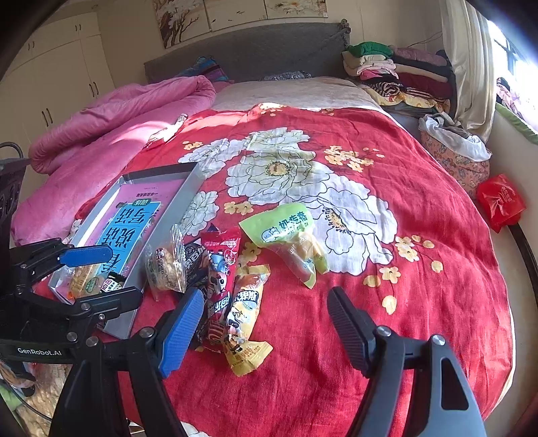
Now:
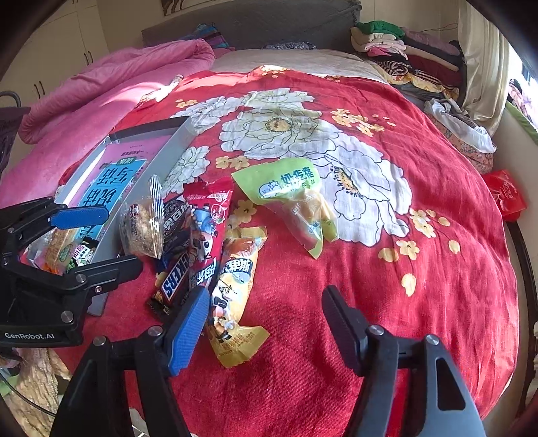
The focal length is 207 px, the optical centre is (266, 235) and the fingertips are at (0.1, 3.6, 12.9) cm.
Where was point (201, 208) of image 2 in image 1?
[216, 253]
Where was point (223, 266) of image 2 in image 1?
[235, 296]
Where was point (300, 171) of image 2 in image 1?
[295, 216]
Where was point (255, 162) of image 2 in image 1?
[258, 208]
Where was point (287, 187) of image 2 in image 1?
[284, 231]
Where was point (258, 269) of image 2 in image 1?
[264, 299]
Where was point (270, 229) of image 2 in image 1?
[272, 266]
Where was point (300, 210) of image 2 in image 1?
[296, 250]
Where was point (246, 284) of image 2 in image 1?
[254, 311]
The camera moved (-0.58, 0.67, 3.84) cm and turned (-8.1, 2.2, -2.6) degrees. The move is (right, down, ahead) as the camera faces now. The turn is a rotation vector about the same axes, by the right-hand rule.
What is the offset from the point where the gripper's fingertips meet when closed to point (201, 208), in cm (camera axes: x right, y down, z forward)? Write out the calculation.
In image 1: (216, 253)
Lens distortion: too large to triangulate
Depth by eye ≈ 13.2 cm
Right of the camera ≈ -4.3 cm
Down from the camera ≈ -1.8 cm
Offset = (right, down, depth) - fingertips = (-4.3, -1.8, 13.2) - (0.1, 3.6, 12.9) = (-4.4, -5.4, 0.3) cm
If I closed now, would that point be between the fingertips? no
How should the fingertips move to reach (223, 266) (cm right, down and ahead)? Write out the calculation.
In image 1: (235, 296)
Lens distortion: small
Corrected for the turn = (235, 296) rotated by (8.1, -2.2, 2.6) degrees = (226, 264)
Disparity in x = 226 - 223 = 3 px, too small to triangulate
Depth by eye ≈ 13.3 cm
Right of the camera = (x - centre x) · depth / focal length = (223 - 266) · 13.3 / 207 = -2.8 cm
Down from the camera = (y - centre y) · depth / focal length = (266 - 235) · 13.3 / 207 = 2.0 cm
Offset = (right, down, depth) - fingertips = (-2.8, 2.0, 13.3) - (0.1, 3.6, 12.9) = (-2.9, -1.6, 0.4) cm
If I closed now, would that point be between the fingertips? maybe
